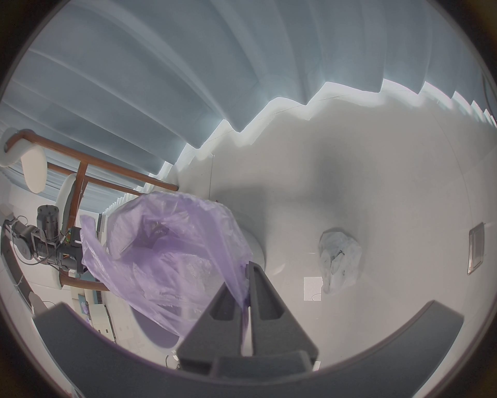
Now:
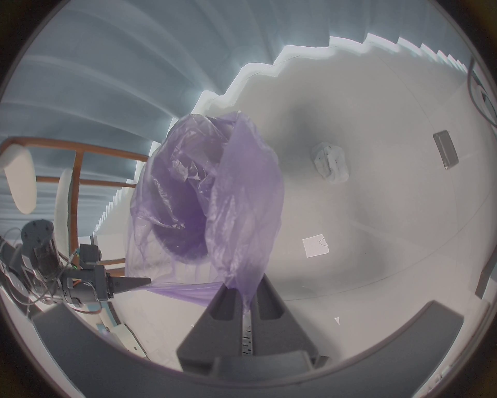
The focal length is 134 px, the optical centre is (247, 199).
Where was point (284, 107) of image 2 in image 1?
[306, 166]
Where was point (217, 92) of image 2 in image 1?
[233, 127]
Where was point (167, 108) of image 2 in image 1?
[179, 133]
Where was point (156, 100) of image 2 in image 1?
[169, 122]
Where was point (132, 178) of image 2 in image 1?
[142, 185]
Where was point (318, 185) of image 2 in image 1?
[316, 280]
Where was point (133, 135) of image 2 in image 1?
[146, 150]
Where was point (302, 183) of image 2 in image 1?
[299, 272]
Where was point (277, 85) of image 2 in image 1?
[306, 132]
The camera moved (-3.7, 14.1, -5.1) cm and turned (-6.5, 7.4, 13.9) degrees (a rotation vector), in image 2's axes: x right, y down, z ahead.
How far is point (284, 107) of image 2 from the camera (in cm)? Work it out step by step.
Same point in image 1: (306, 166)
Lens distortion: too large to triangulate
Depth ≈ 35.1 cm
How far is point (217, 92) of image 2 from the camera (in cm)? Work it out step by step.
Same point in image 1: (233, 127)
Lens distortion: too large to triangulate
Depth ≈ 41.3 cm
